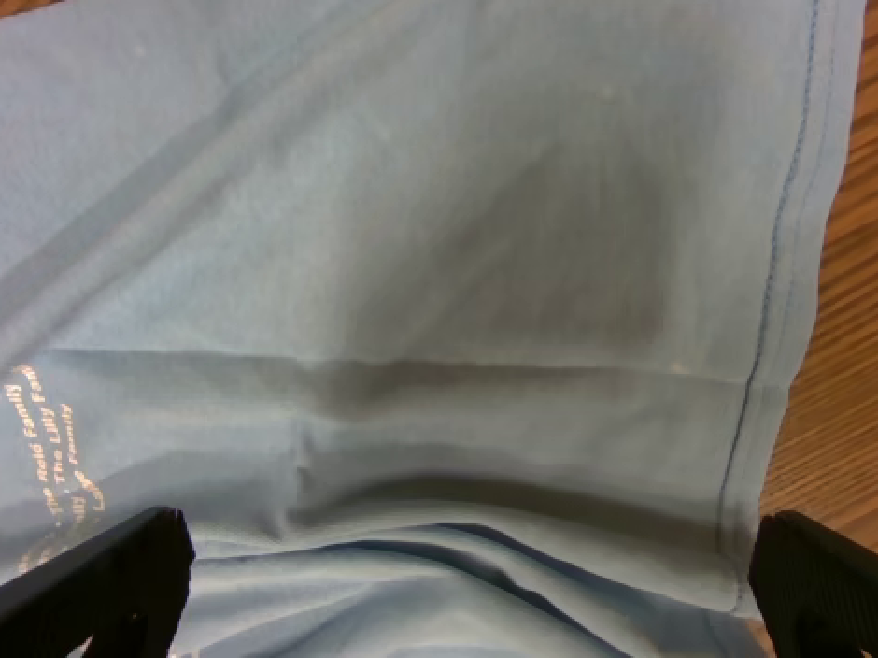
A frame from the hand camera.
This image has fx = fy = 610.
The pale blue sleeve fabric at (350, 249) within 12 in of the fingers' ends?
yep
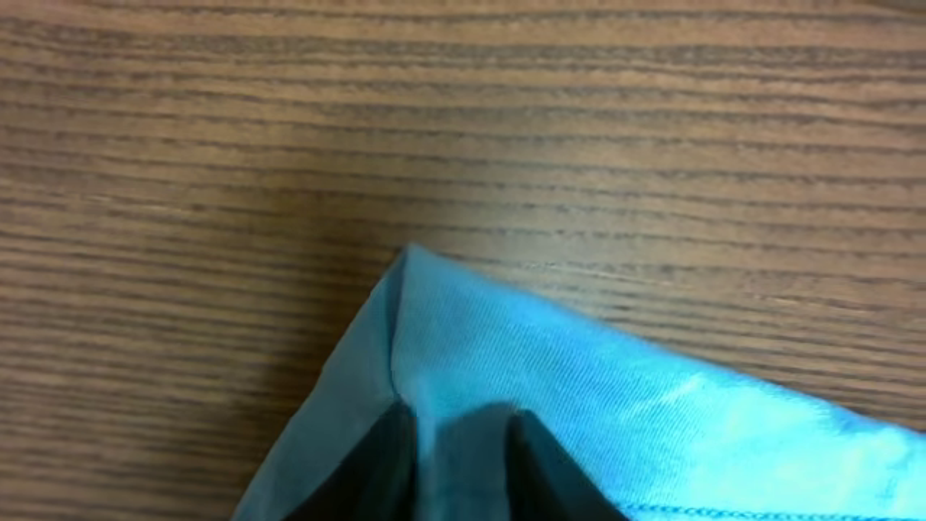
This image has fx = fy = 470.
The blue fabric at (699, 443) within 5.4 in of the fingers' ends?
yep
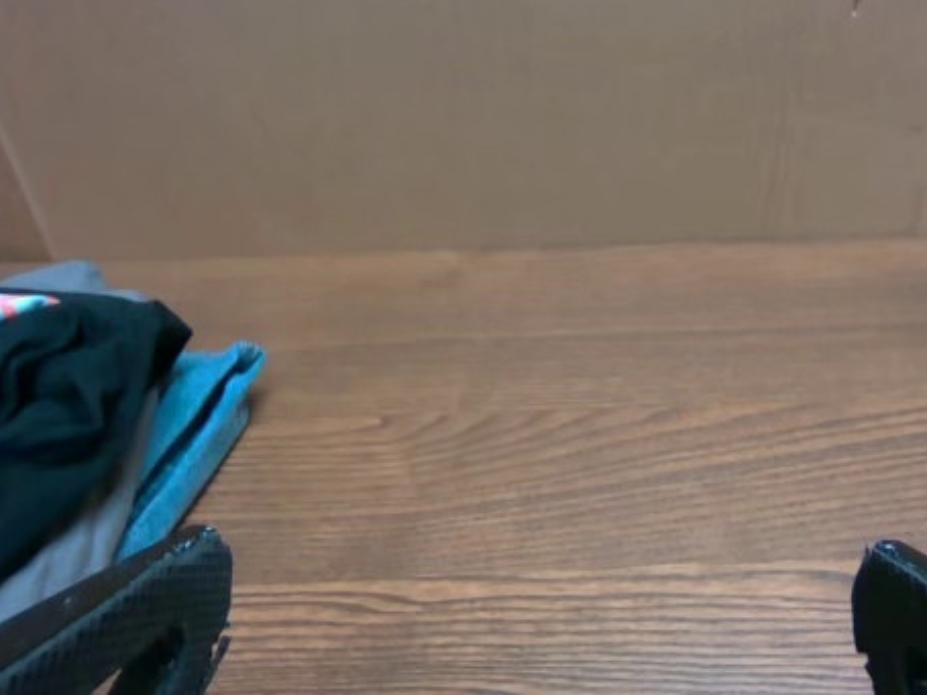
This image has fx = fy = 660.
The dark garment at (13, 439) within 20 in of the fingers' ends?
yep
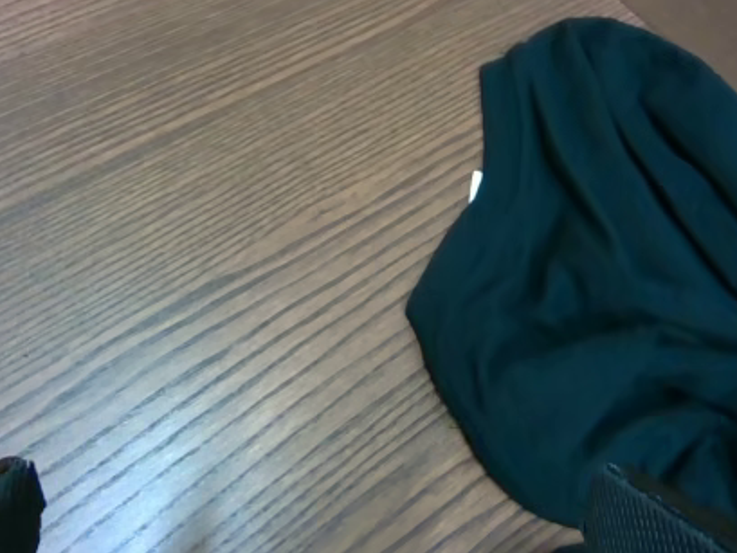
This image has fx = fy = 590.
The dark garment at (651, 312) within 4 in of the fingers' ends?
nope
